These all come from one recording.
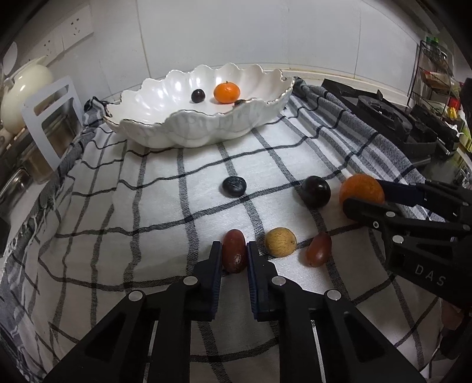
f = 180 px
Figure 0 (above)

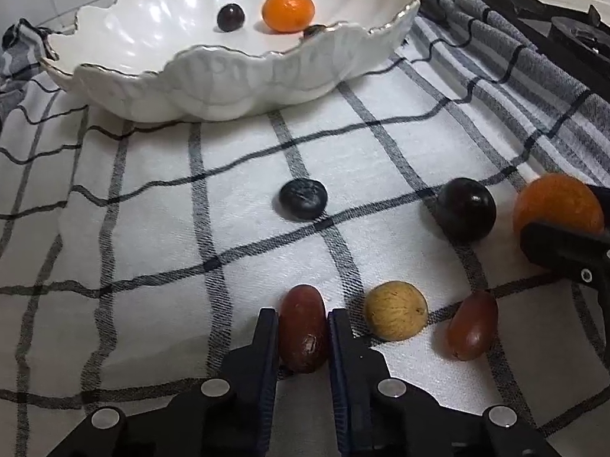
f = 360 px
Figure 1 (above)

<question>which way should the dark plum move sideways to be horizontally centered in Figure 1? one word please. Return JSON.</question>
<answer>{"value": "left"}</answer>
